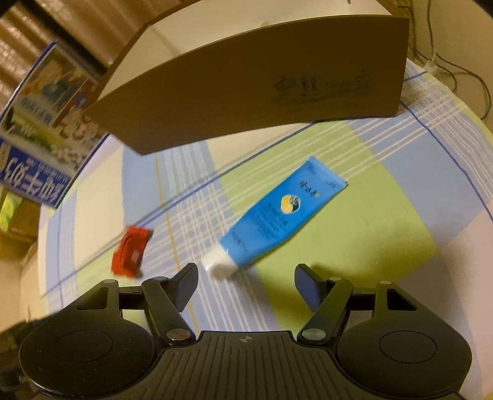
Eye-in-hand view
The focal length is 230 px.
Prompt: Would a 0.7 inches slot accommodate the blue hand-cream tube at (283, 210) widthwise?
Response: No.

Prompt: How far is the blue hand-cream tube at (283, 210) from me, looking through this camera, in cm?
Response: 19.9 centimetres or so.

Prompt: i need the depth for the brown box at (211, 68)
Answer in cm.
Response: Roughly 16.4 centimetres from the viewpoint.

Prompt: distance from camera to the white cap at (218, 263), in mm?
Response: Around 184 millimetres.

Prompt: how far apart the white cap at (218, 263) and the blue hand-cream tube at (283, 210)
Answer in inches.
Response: Roughly 2.8 inches in a straight line.

